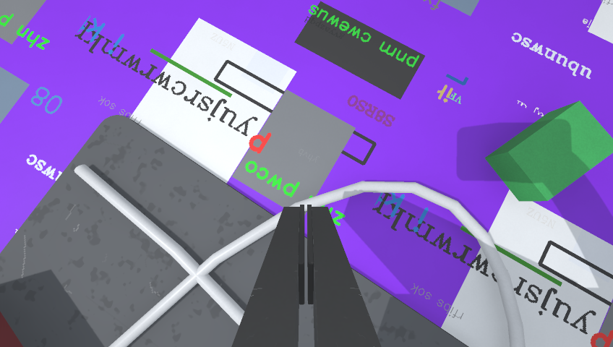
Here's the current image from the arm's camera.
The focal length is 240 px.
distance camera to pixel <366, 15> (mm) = 137
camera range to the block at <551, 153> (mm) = 111
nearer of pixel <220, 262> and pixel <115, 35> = pixel <220, 262>
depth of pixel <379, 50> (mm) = 135
